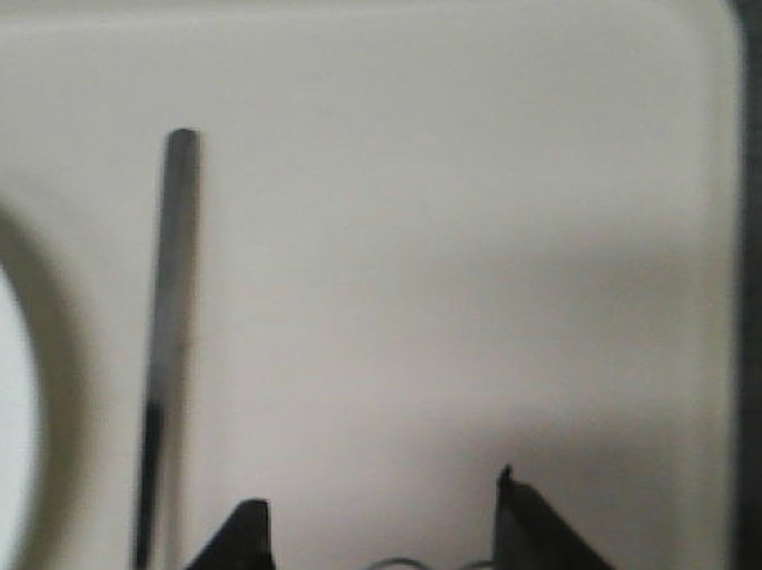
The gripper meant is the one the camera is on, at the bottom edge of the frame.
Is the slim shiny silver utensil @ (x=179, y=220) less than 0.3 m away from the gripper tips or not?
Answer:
yes
